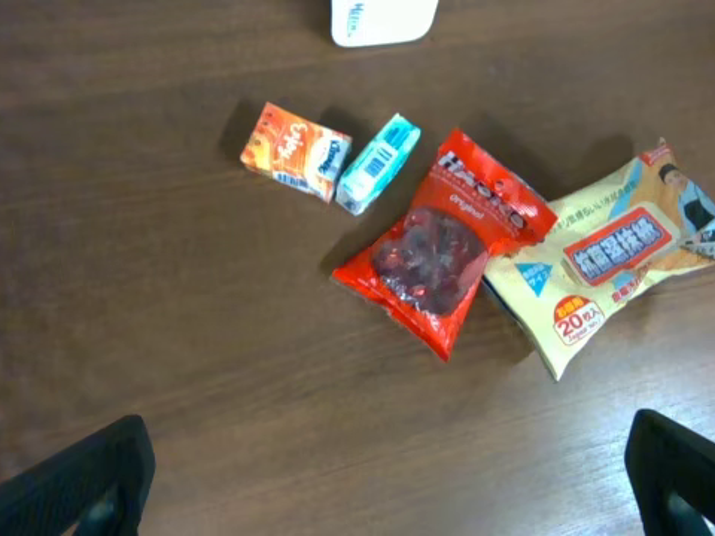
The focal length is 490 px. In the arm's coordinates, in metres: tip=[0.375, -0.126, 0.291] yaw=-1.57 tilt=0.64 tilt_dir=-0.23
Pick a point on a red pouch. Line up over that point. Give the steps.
Red pouch: at (478, 216)
Spot straight below the gripper: (326, 370)
Error right in the image ≈ 0.112 m
Error up in the image ≈ 0.121 m
Image right, in the arm's axes = (cos(yaw), sin(yaw)) = (cos(-1.57), sin(-1.57)) = (0.001, -1.000)
Image up, in the arm's axes = (-sin(yaw), cos(yaw)) = (1.000, 0.001)
Move = error right × image right + error up × image up = 0.112 × (0.001, -1.000) + 0.121 × (1.000, 0.001) = (0.121, -0.112) m
Goal = tip + move = (0.375, -0.126) + (0.121, -0.112) = (0.496, -0.238) m
Length of the move = √(0.121² + (-0.112)²) = 0.165 m
Lined up already (within 0.02 m)? 0.165 ≥ 0.02, so no
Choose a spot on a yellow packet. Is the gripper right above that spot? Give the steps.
Yellow packet: at (641, 231)
Spot straight below the gripper: (326, 370)
Error right in the image ≈ 0.260 m
Error up in the image ≈ 0.119 m
Image right, in the arm's axes = (cos(yaw), sin(yaw)) = (cos(-1.57), sin(-1.57)) = (0.001, -1.000)
Image up, in the arm's axes = (-sin(yaw), cos(yaw)) = (1.000, 0.001)
Move = error right × image right + error up × image up = 0.260 × (0.001, -1.000) + 0.119 × (1.000, 0.001) = (0.119, -0.260) m
Goal = tip + move = (0.375, -0.126) + (0.119, -0.260) = (0.494, -0.386) m
Length of the move = √(0.119² + (-0.260)²) = 0.286 m
Lined up (within 0.02 m)? 0.286 ≥ 0.02, so no
